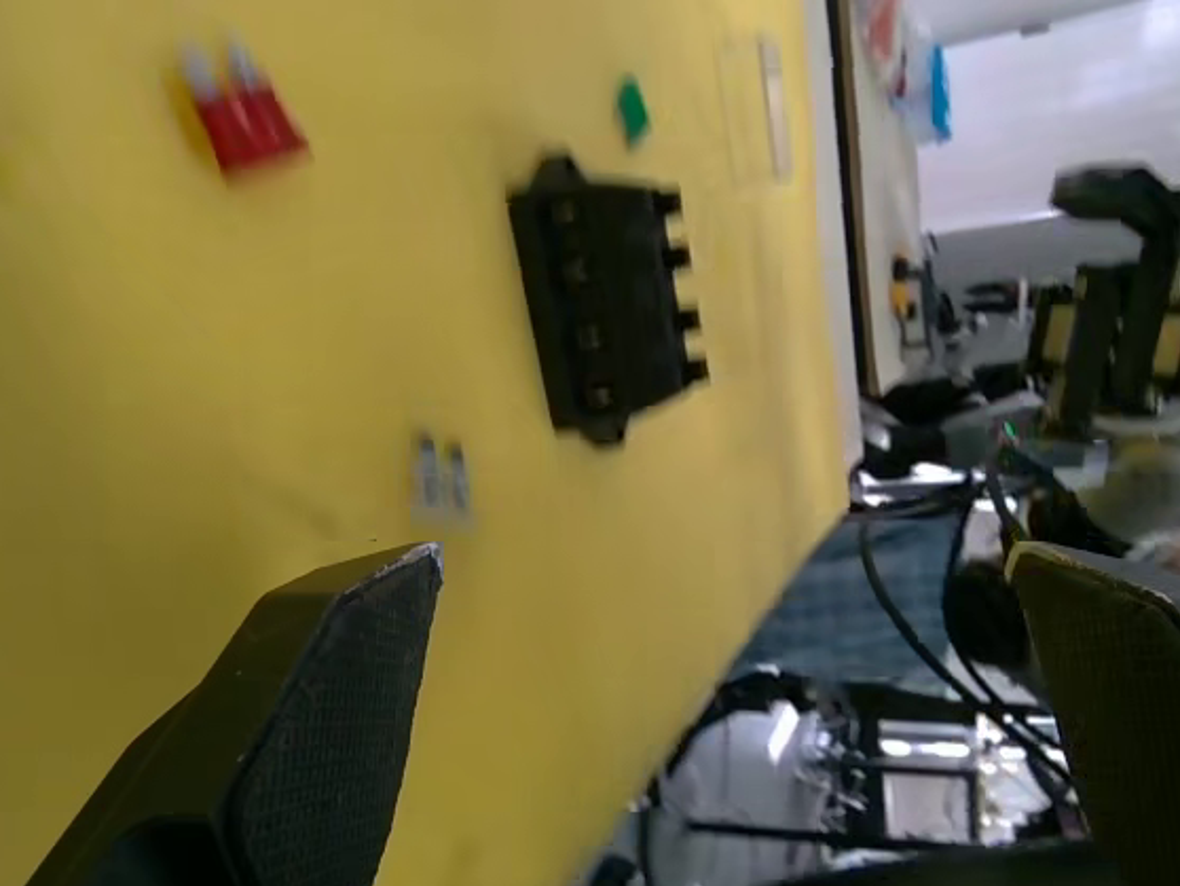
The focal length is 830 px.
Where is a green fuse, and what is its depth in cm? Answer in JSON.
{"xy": [631, 104], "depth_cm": 26.6}
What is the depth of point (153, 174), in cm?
11.4
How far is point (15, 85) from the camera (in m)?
0.10
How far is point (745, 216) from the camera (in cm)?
38.8
